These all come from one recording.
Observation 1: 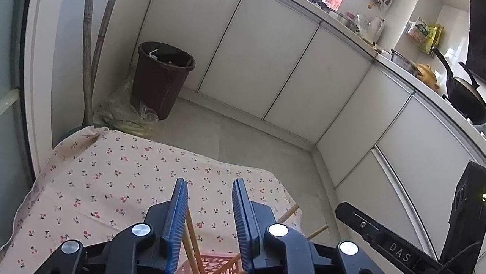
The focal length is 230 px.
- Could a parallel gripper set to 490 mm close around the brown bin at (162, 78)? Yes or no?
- Yes.
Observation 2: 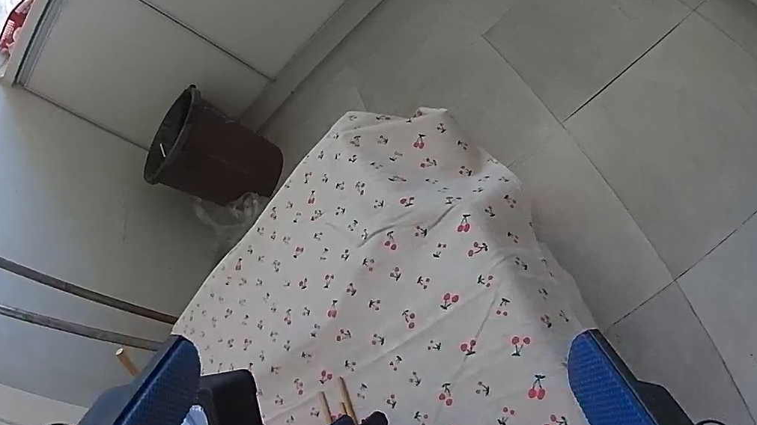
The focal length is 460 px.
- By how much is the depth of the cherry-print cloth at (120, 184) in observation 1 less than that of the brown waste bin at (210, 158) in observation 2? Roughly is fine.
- 589 mm.
